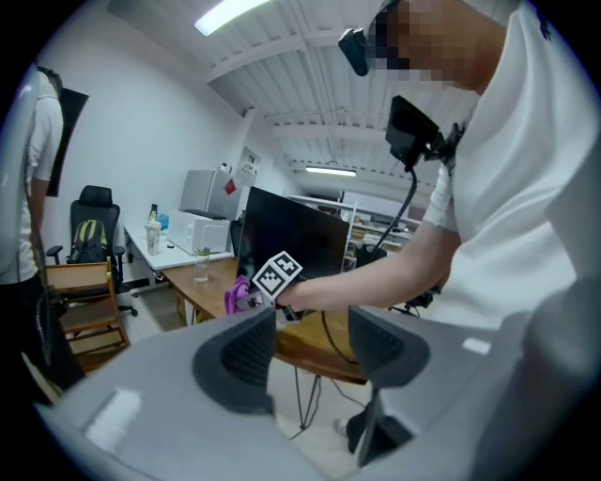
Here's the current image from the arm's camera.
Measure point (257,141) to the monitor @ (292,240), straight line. 236 centimeters
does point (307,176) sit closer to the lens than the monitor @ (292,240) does no
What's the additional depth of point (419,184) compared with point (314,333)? 230 centimeters
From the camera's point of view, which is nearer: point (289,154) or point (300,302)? point (300,302)
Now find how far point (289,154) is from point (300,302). 372 centimeters
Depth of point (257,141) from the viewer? 203 centimeters
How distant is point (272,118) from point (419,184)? 350 centimeters
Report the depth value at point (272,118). 201 centimeters
